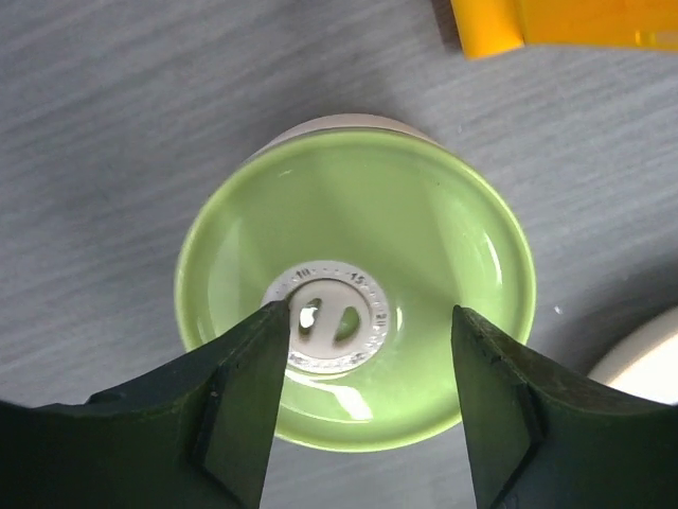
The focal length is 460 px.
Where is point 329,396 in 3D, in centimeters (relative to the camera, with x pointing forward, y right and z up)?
(17.0, -0.3, -5.2)

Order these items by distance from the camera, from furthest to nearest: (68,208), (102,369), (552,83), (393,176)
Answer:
(102,369), (68,208), (552,83), (393,176)

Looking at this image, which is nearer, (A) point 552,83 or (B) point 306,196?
(B) point 306,196

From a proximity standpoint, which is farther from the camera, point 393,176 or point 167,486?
point 393,176

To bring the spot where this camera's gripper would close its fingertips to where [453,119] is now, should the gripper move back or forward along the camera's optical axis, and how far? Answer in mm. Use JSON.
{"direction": "forward", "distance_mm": 44}

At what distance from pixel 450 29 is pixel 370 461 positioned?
230mm

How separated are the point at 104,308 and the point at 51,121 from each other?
8.8 cm

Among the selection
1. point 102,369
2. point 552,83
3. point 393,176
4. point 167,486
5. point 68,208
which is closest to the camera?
point 167,486

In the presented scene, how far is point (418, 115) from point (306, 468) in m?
0.207

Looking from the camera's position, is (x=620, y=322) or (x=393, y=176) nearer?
(x=393, y=176)

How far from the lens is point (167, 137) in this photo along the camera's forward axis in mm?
199

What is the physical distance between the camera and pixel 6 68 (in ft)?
0.627

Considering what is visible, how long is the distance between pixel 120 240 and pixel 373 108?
12.9 cm

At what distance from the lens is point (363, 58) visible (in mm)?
185

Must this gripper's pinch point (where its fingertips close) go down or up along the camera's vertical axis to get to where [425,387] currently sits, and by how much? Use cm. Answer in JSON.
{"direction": "down", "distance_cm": 3.0}

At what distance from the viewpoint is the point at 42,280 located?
8.91 inches

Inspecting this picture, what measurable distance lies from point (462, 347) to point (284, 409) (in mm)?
79

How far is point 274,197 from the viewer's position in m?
0.144

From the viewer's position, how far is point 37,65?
0.625ft

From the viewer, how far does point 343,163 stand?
0.455 feet

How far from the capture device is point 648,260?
0.215 meters

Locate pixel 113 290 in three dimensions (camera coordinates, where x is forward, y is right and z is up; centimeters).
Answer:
(22.7, -10.7, -1.7)

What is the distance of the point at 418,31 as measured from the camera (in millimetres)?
180

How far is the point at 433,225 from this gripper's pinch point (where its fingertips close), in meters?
0.035

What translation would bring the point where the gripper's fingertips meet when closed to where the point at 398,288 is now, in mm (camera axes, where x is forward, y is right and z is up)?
(3, 10, 7)

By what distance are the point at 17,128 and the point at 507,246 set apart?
0.662ft

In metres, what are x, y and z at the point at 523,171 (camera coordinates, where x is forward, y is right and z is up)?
(0.200, 0.084, 0.038)
